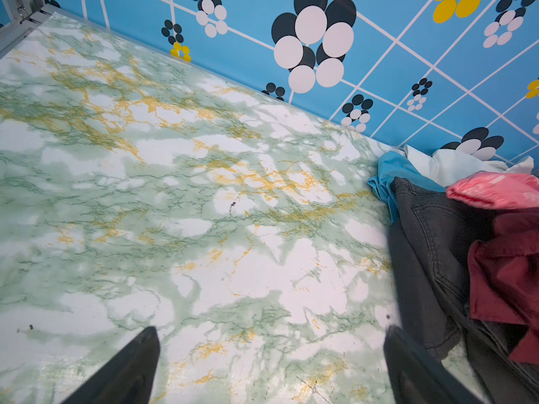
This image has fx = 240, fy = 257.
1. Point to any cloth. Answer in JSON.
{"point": [538, 284]}
